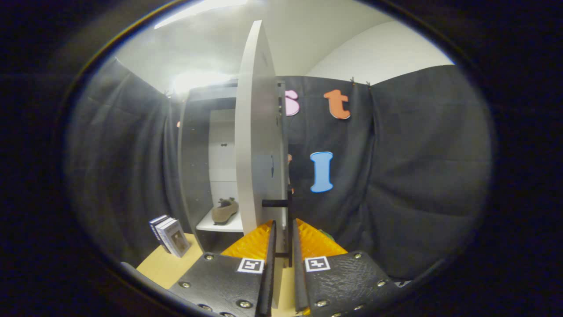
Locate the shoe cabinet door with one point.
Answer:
[257,132]

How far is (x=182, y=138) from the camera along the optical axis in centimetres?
39.7

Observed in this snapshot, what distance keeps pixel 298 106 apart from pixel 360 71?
70.1 centimetres

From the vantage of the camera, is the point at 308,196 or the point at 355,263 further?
the point at 308,196

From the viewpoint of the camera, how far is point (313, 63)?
1.39 meters

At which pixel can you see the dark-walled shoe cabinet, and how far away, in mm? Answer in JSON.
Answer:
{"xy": [194, 167], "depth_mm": 492}

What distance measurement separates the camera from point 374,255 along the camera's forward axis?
2.217ft

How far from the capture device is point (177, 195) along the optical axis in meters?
0.78

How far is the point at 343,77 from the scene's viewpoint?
1026 mm

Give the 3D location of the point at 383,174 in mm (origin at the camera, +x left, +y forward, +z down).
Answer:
(-621, 762, 75)

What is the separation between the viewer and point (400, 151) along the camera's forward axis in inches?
25.00

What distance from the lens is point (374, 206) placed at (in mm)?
807

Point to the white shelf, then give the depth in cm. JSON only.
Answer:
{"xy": [220, 225], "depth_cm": 45.6}

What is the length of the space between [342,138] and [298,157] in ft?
1.05

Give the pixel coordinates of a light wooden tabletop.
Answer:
(167, 263)

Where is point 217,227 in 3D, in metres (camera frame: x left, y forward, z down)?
(0.247, 0.437, 0.266)

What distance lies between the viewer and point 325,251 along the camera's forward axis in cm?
8.0

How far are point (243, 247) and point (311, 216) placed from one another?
0.92 meters

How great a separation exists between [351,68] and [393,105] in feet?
2.06

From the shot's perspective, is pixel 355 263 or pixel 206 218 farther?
pixel 206 218

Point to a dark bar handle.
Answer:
(291, 217)
